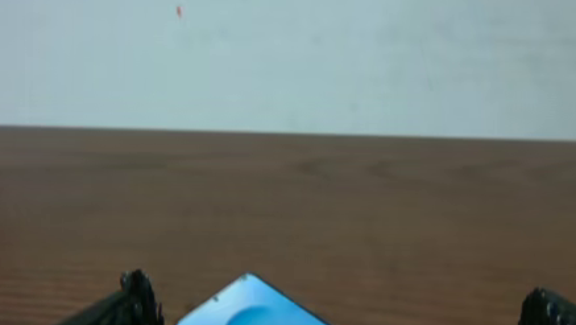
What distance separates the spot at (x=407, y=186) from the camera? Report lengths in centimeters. I'd estimate 48.6 centimeters.
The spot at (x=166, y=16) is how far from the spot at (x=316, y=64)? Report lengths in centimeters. Around 20.2 centimeters, point to point.
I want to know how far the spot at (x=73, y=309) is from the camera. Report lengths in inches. Somewhere near 13.6 inches.
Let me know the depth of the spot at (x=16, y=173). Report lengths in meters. 0.538 meters, roughly.
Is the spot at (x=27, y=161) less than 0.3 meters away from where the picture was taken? no
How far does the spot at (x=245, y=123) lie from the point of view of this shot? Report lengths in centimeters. Around 62.8 centimeters.
